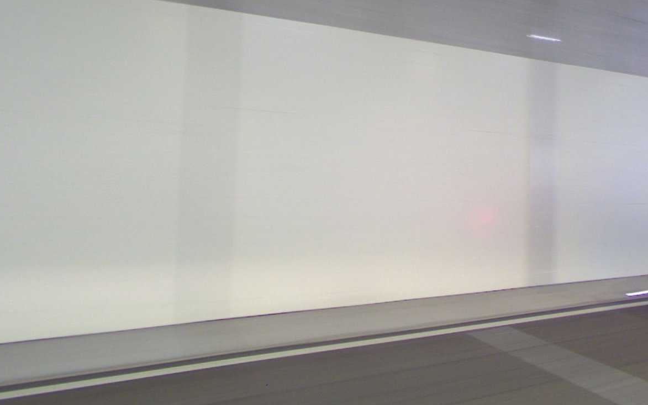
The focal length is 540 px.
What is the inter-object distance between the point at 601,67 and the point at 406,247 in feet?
13.5

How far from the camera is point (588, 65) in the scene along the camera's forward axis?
7442mm

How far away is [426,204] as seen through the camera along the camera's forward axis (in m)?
6.52

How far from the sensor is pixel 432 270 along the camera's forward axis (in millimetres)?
6629

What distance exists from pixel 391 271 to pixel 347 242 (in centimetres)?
66

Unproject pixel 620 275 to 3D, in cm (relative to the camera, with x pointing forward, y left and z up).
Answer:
(775, -450, -108)

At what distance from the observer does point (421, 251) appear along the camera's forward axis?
651 centimetres

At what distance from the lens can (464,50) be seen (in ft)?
21.7

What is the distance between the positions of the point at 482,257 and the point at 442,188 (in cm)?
106

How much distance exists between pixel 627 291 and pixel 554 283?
94 cm

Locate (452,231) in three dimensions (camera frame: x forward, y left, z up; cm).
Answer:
(666, -162, -35)

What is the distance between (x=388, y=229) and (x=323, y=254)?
33.1 inches

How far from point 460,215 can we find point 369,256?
4.45 feet

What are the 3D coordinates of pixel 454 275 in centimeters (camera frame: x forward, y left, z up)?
(671, -166, -89)

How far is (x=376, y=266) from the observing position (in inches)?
248

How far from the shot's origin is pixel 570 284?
282 inches

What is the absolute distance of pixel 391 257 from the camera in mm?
6359

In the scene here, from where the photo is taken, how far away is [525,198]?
23.2 ft
